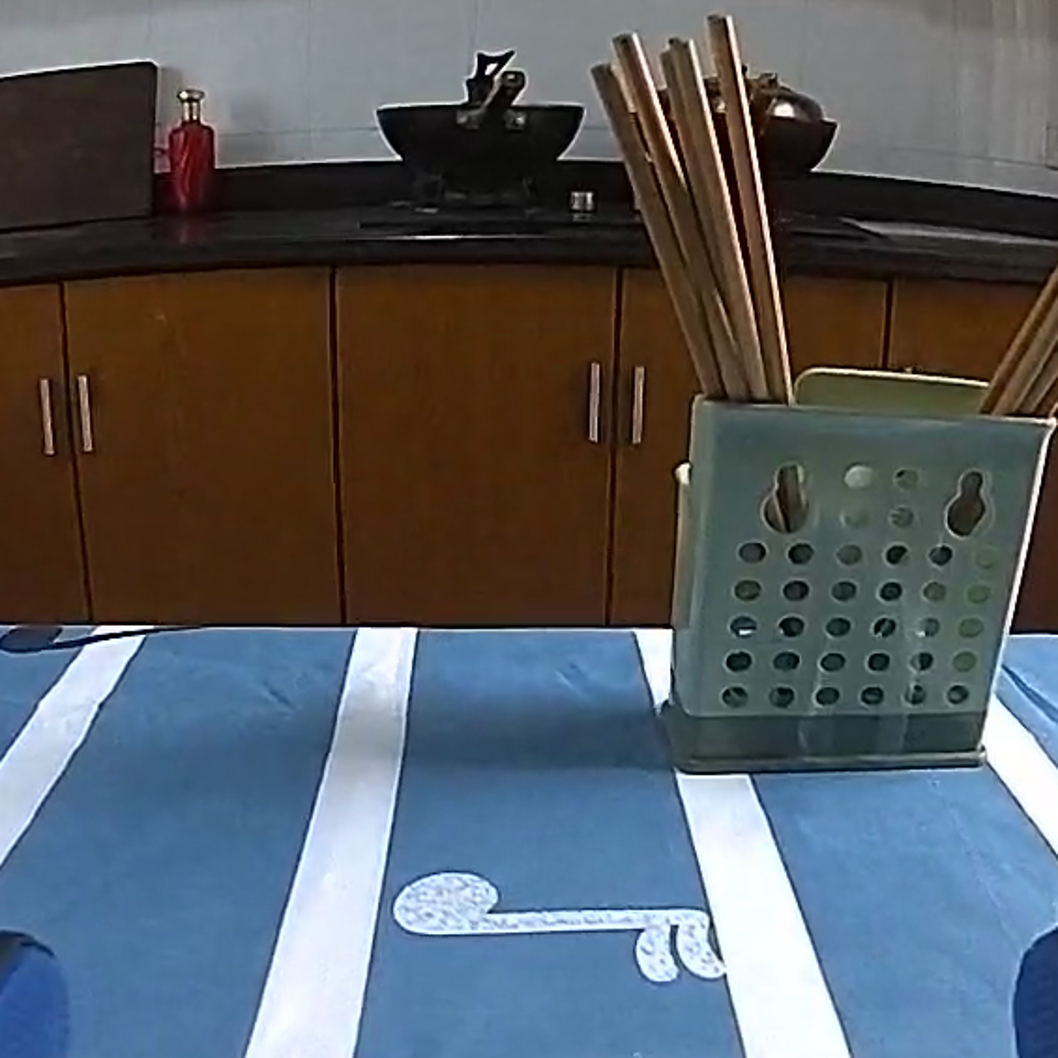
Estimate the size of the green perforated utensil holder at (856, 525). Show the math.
True span: about 15.4 cm
Opposite edges: (843, 765), (871, 373)
Apparent span = sqrt((871 - 843)^2 + (765 - 373)^2) = 393 px
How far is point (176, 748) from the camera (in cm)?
43.5
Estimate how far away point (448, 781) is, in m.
0.42
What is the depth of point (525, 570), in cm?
160.9
